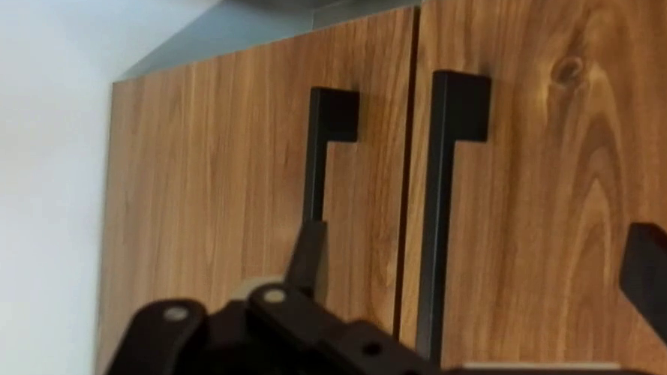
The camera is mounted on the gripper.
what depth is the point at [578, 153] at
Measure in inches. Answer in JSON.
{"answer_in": 9.5}

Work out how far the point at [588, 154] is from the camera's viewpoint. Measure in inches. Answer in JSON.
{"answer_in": 9.4}

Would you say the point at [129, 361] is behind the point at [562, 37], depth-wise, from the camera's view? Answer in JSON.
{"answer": false}

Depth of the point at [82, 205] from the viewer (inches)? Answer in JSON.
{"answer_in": 31.7}

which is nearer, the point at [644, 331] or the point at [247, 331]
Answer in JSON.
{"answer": "point at [247, 331]"}

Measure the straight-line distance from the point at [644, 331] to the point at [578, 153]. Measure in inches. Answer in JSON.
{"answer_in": 3.1}

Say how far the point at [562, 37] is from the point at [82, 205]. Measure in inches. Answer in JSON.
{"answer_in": 28.7}

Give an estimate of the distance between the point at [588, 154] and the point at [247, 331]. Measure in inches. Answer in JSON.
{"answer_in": 7.3}

